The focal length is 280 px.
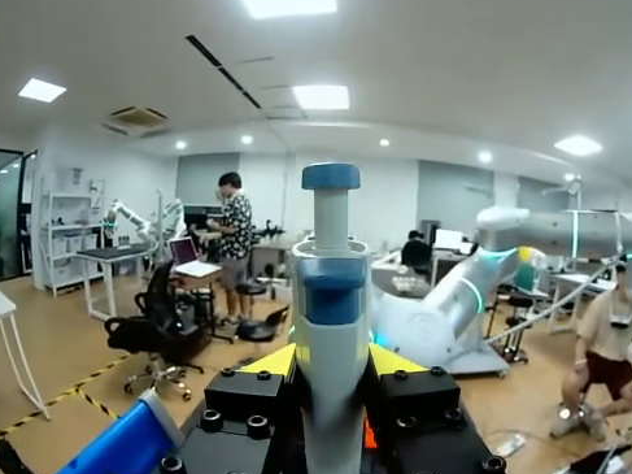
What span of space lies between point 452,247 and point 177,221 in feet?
15.75

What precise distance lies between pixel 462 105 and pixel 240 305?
3364 mm

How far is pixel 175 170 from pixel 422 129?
5.52m

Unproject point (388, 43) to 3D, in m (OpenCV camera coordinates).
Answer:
(0.546, -1.527, 1.721)

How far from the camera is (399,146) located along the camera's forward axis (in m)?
4.39

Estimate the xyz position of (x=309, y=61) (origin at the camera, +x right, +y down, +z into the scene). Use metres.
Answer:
(-0.078, -1.597, 2.147)

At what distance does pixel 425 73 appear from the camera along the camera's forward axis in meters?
2.10

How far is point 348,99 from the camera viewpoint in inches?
116.90

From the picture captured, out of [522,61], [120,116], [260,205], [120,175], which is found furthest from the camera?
[260,205]

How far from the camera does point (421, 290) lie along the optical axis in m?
1.81

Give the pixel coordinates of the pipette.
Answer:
(330, 309)

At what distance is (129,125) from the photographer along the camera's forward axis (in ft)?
11.04

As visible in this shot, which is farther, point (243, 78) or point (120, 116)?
point (120, 116)

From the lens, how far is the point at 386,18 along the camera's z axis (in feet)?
4.62

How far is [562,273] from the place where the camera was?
2910mm

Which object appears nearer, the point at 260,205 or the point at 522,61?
the point at 522,61

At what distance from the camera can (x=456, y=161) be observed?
4.84m

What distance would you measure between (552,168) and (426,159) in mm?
2623
